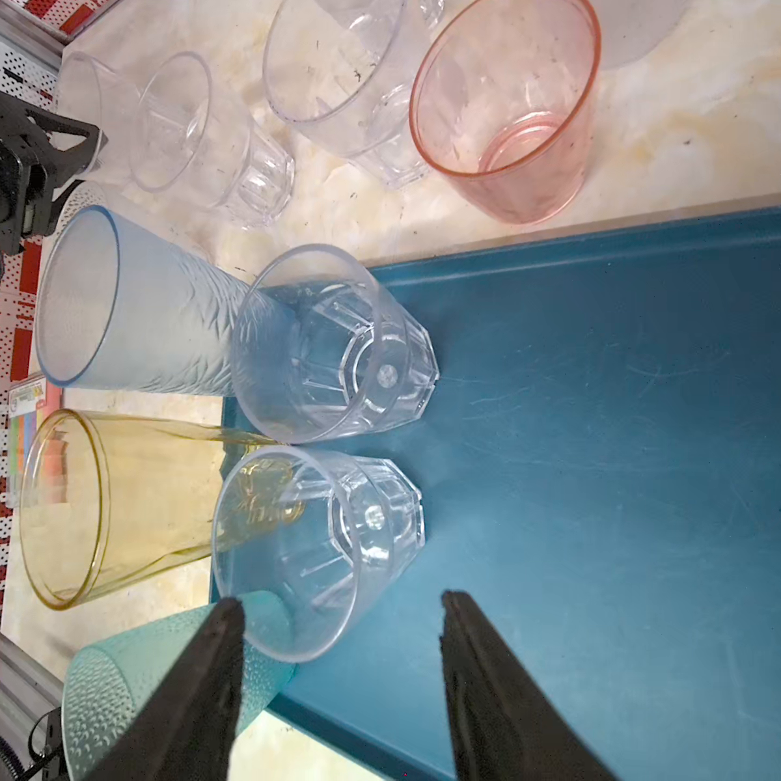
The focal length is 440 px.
14 centimetres forward along the gripper axis — would that still leave it short of the tray seen at 679,451?
No
The tray seen at 679,451 sideways from the fingers: how far? No need to be exact. Don't use digits.
Fifteen centimetres to the right
